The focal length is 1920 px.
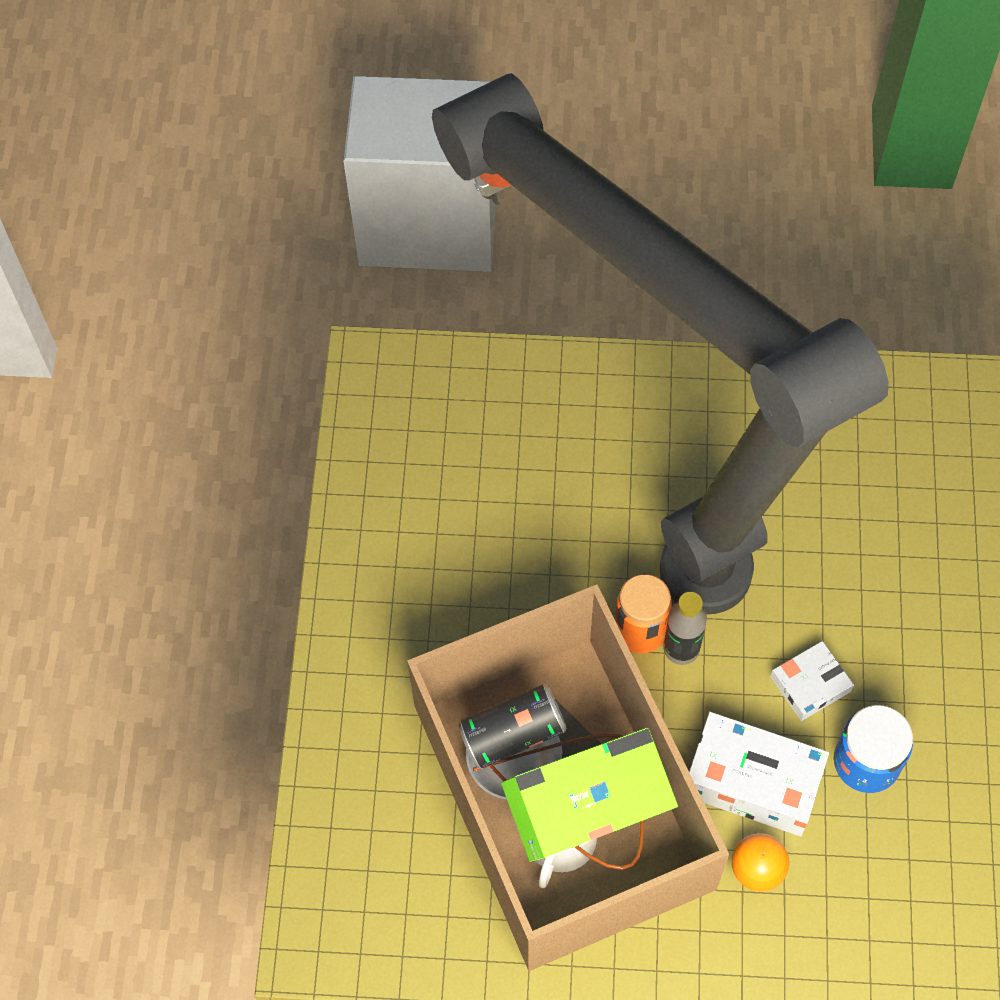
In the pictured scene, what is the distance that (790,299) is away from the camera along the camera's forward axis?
12.111ft

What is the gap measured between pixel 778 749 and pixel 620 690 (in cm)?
21.8

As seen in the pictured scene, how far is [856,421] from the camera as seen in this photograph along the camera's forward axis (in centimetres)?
271.8

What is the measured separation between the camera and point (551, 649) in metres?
2.54

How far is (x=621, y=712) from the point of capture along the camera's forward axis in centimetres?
253.2

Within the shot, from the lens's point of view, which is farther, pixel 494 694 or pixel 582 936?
pixel 494 694

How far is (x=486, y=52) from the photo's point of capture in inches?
155.86

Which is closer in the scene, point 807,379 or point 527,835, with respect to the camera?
point 807,379

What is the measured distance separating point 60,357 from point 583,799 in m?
1.78

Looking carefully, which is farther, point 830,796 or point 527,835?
point 830,796

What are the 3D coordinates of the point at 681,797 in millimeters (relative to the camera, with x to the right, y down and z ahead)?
(225, 369, 2379)

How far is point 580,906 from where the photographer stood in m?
2.42

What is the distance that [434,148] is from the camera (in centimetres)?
342.7

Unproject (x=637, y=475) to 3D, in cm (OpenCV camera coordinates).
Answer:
(19.3, -3.4, 268.6)

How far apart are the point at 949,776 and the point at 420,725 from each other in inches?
27.29

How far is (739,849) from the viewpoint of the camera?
2399mm

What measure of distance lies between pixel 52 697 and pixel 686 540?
1.41m
